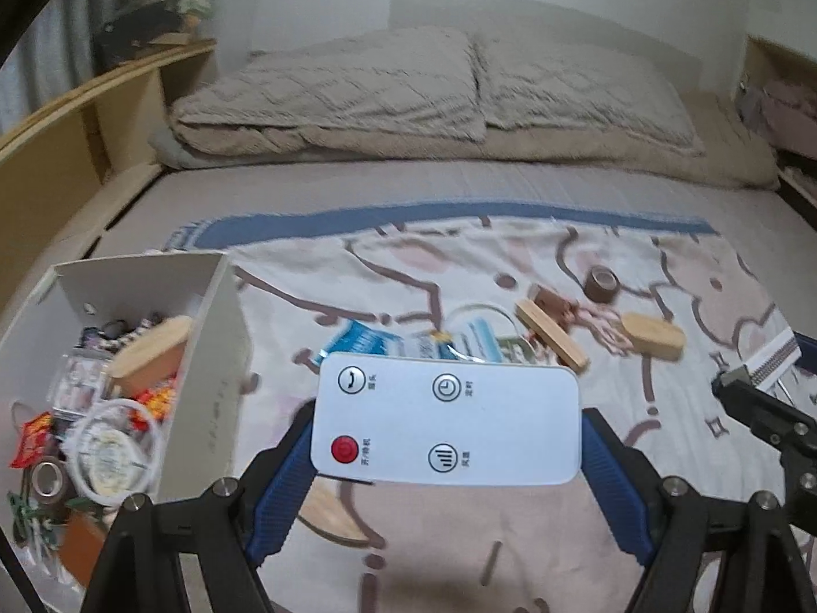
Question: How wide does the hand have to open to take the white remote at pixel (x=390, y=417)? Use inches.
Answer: 1.5

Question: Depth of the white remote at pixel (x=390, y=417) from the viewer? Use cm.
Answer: 10.3

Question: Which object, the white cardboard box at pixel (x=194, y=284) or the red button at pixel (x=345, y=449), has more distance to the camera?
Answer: white cardboard box

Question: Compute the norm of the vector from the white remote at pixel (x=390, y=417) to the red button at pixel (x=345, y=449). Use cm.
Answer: 1.7

